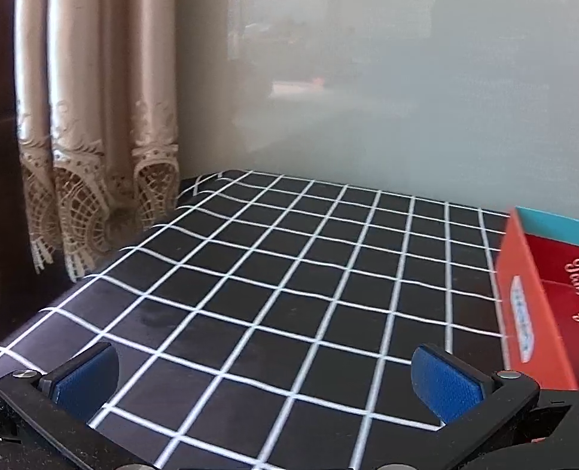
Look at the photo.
**Question:** What's the z-distance of the surface at (249, 267) from the camera?
**Answer:** ~330 mm

**Question:** Under 100 mm from the camera, the surface at (201, 371)? (yes/no)
**Answer:** no

**Question:** Could you estimate how far the surface at (41, 286) is from the camera?
**Answer:** ~564 mm

**Question:** Please determine how far apart the surface at (509, 195) and the surface at (41, 286) are.
**Answer:** ~642 mm

**Question:** From this vantage point, how far off is the surface at (367, 388)?
**Answer:** ~221 mm

**Question:** Estimate the distance from the camera to the surface at (90, 17).
**Answer:** ~440 mm

